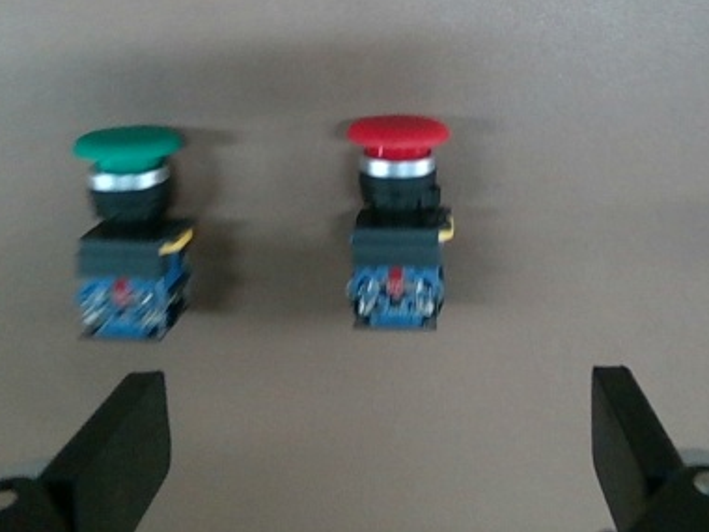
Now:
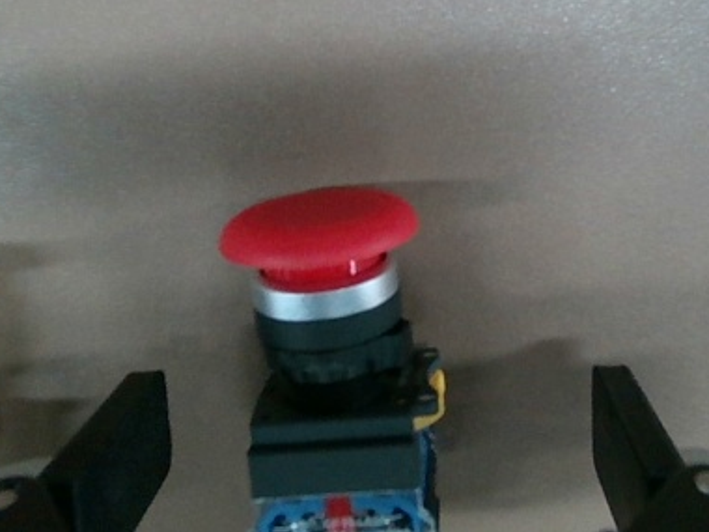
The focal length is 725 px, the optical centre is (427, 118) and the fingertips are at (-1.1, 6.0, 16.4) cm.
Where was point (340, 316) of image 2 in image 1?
[403, 177]
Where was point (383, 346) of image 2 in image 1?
[426, 195]
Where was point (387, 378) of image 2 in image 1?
[426, 212]
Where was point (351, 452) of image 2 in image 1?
[405, 246]
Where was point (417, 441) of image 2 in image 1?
[439, 244]
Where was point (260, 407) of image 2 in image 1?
[356, 222]
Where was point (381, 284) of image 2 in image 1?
[426, 165]
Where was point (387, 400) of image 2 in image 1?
[424, 223]
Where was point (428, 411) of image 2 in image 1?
[445, 231]
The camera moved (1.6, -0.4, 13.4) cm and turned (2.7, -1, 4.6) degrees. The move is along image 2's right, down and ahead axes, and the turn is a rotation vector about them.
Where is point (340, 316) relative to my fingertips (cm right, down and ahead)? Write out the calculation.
Match in image 1: (403, 177)
Lens distortion: small
Without the rotation = (403, 177) rotated by (-2.7, 1, -4.6) degrees = (422, 213)
Disparity in y = 213 - 316 = -103 px
Pixels from centre = 213 - 118 = 95 px
Depth = (focal length * move down - pixels from centre * move ahead) / disparity = (725 * (-0.4) - 95 * 13.4) / (-103) = (-290 - 1273) / (-103) = -1563 / (-103) = 15.2 cm
Right of the camera = (x - centre x) * depth / focal length = (340 - 427) * 15.2 / 725 = -1.8 cm
Down from the camera = (y - centre y) * depth / focal length = (316 - 118) * 15.2 / 725 = 4.2 cm
From the fingertips = (right, down, depth) - fingertips = (-1.8, 4.2, 15.2) - (-1.1, 6.0, 16.4) = (-0.7, -1.8, -1.2) cm
Between the fingers? no
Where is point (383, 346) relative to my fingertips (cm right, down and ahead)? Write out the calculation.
Match in image 1: (426, 195)
Lens distortion: small
Without the rotation = (426, 195) rotated by (-2.7, 1, -4.6) degrees = (446, 229)
Disparity in y = 229 - 346 = -117 px
Pixels from centre = 229 - 118 = 111 px
Depth = (focal length * move down - pixels from centre * move ahead) / disparity = (725 * (-0.4) - 111 * 13.4) / (-117) = (-290 - 1487.4) / (-117) = -1777.4 / (-117) = 15.2 cm
Right of the camera = (x - centre x) * depth / focal length = (383 - 427) * 15.2 / 725 = -0.9 cm
Down from the camera = (y - centre y) * depth / focal length = (346 - 118) * 15.2 / 725 = 4.8 cm
From the fingertips = (right, down, depth) - fingertips = (-0.9, 4.8, 15.2) - (-1.1, 6.0, 16.4) = (0.2, -1.2, -1.2) cm
Between the fingers? maybe
